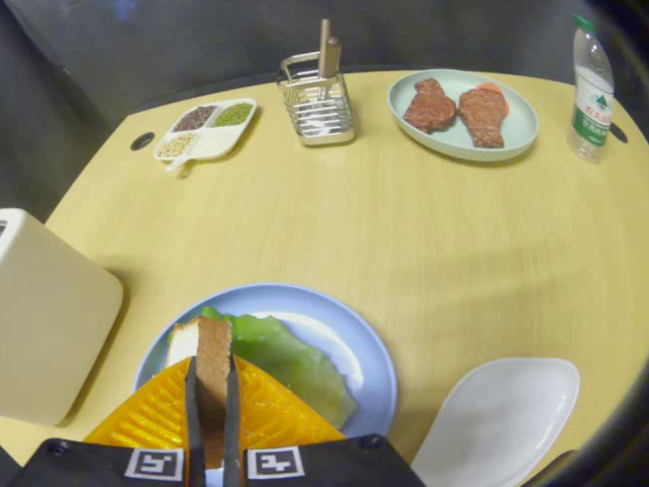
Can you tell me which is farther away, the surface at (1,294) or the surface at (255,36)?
surface at (255,36)
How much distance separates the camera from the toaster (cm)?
16
